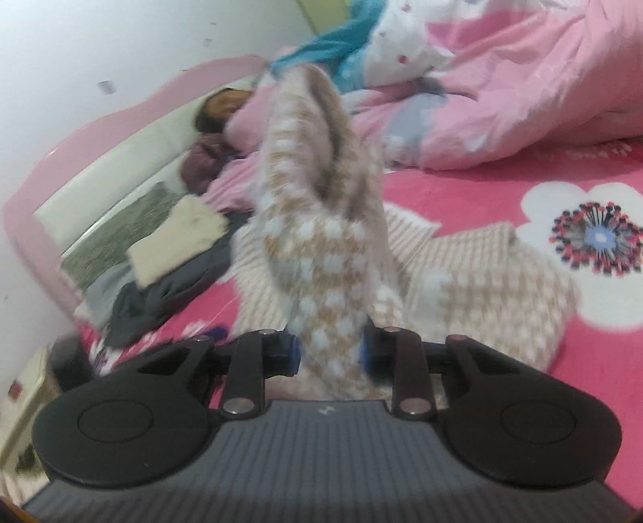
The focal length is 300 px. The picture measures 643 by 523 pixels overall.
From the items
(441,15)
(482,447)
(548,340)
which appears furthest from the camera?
(441,15)

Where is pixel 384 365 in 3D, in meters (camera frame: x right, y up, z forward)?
(0.018, -0.035, 0.092)

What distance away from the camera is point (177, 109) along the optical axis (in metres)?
1.113

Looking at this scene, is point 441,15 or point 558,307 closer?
point 558,307

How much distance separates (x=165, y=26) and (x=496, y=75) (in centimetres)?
158.0

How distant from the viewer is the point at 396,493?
0.035 meters

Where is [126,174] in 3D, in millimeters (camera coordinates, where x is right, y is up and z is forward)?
(-812, 336, 966)

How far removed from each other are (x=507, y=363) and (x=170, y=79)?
1591 millimetres

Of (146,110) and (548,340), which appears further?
(146,110)

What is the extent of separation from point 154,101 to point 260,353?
1455 mm

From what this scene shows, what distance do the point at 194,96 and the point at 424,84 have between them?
3.760ft

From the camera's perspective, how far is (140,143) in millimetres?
1003

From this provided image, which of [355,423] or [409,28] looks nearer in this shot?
[355,423]

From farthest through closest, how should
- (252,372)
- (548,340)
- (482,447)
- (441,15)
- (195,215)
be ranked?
1. (195,215)
2. (441,15)
3. (548,340)
4. (252,372)
5. (482,447)

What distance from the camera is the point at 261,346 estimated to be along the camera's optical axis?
0.286 ft

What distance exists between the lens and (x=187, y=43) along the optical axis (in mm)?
1135

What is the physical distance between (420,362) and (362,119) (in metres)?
0.703

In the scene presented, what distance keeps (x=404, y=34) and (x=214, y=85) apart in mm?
1126

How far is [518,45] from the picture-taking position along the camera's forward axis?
0.349 meters

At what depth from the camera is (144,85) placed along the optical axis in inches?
40.04

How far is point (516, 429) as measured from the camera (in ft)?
0.145

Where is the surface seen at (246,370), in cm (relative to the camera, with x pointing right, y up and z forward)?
(-2.2, -3.0, 7.2)

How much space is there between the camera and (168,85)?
1098mm
